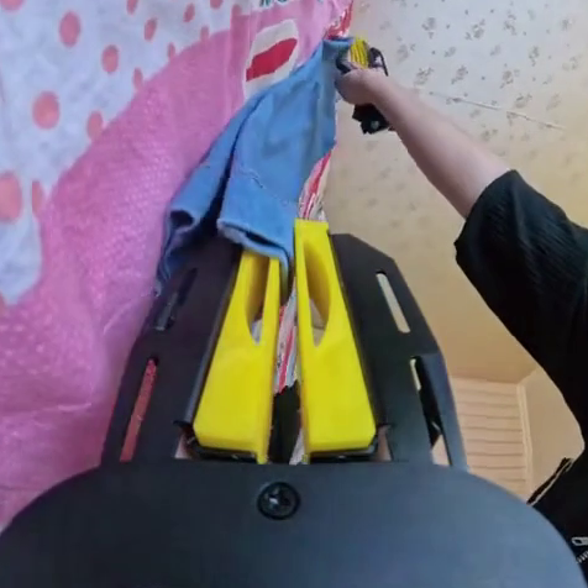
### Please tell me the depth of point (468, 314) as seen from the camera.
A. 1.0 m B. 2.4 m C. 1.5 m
B

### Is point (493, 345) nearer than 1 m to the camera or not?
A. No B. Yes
A

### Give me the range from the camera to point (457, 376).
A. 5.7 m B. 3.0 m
B

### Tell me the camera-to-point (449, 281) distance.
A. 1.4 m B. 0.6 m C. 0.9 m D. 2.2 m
D

